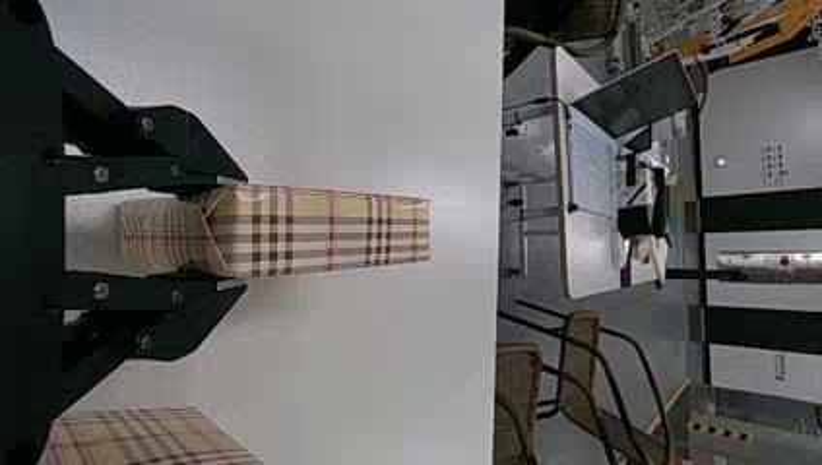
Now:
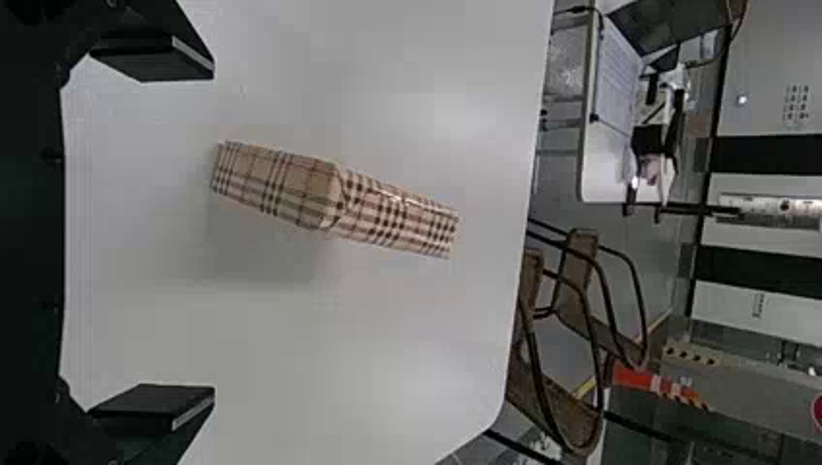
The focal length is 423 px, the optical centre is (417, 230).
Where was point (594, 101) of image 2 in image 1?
[570, 190]
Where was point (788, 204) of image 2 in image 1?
[787, 259]
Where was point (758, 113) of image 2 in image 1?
[738, 174]
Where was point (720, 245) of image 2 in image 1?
[727, 305]
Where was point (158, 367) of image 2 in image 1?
out of view
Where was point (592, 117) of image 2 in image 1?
[570, 206]
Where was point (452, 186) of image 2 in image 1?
[381, 349]
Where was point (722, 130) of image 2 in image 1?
[707, 191]
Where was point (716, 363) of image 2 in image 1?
[749, 438]
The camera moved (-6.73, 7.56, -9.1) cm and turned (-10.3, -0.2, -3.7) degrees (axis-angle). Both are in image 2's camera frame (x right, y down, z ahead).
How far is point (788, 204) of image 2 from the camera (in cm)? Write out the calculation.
In image 1: (787, 259)
Lens distortion: small
With the camera's turn undone = (787, 259) rotated by (10.3, 0.2, 3.7) degrees = (789, 207)
Disparity in y = 207 − 204 = 3 px, too small to triangulate
Depth by eye ≈ 758.4 cm
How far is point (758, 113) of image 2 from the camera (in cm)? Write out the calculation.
In image 1: (738, 174)
Lens distortion: small
With the camera's turn undone = (738, 174) rotated by (10.3, 0.2, 3.7) degrees = (758, 116)
Disparity in y = 116 − 113 = 3 px, too small to triangulate
Depth by eye ≈ 775.3 cm
